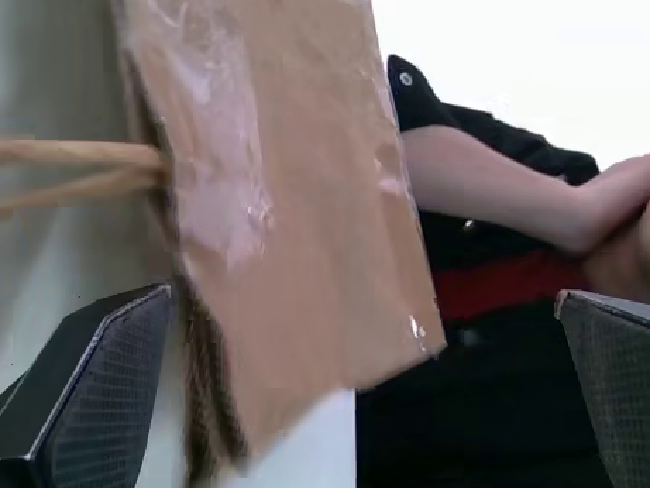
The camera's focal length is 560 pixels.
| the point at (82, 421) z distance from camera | 63 mm |
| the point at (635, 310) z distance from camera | 86 mm |
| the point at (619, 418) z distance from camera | 85 mm |
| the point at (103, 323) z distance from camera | 73 mm |
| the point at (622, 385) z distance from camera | 84 mm |
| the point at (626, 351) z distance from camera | 84 mm |
